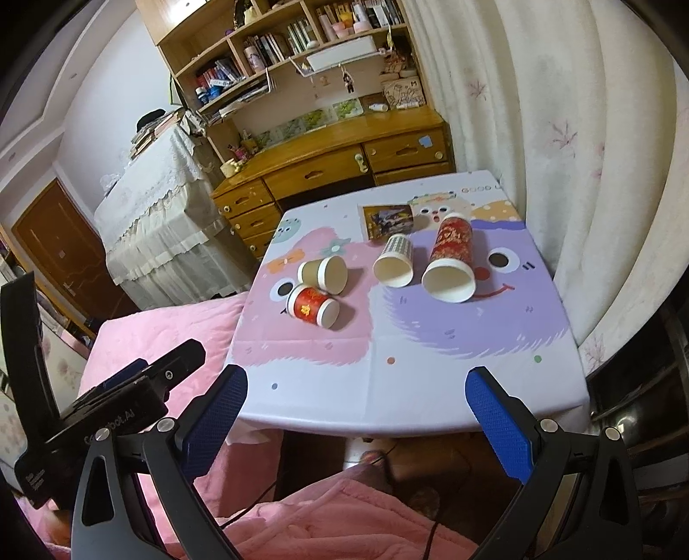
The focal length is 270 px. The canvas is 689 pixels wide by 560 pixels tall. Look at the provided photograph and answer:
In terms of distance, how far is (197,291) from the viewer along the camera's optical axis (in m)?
1.735

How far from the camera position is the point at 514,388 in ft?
1.050

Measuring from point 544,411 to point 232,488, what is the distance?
2.551ft

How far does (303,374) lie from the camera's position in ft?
1.497

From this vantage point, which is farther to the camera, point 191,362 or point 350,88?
point 350,88

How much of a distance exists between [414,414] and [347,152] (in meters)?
1.069

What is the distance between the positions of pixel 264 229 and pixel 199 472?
4.917 feet

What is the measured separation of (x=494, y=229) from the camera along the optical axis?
0.523 meters

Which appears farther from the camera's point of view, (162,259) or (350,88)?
(162,259)

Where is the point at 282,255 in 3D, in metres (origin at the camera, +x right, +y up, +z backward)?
(-0.201, 0.112, -0.713)

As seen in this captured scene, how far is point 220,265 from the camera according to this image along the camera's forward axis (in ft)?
5.018

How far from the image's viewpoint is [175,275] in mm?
1618

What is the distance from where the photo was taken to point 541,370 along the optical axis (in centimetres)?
31.7

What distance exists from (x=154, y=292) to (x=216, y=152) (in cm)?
134.2

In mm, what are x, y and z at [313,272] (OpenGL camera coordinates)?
(-82, 46, -525)

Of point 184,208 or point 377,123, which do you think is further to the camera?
point 184,208

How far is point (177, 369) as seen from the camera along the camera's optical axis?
130 millimetres

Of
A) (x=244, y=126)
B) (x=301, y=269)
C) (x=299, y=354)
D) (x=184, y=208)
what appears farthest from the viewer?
(x=244, y=126)

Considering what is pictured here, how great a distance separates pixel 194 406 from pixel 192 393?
820mm

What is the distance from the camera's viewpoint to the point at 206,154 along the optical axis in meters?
1.267

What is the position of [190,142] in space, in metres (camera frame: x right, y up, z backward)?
(-0.954, 0.885, -1.125)

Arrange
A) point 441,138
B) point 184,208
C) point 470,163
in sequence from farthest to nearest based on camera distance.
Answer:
point 184,208 → point 441,138 → point 470,163

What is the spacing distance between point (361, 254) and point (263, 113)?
1469mm
